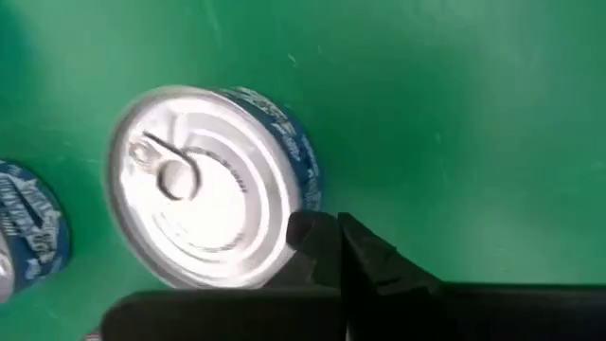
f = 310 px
How far does the silver lid at 204,194 sit from the gripper fingertips (centimeters)? Roughly is fine.
About 5 centimetres straight-line.
how much further forward from fingertips to the blue label at 32,219
Measure in centimeters. Roughly is fine.
Roughly 6 centimetres.
How far across, left or right, is the blue label at 32,219 from the jaws (centimeters)? Roughly is fine.
Something like 17 centimetres to the left.
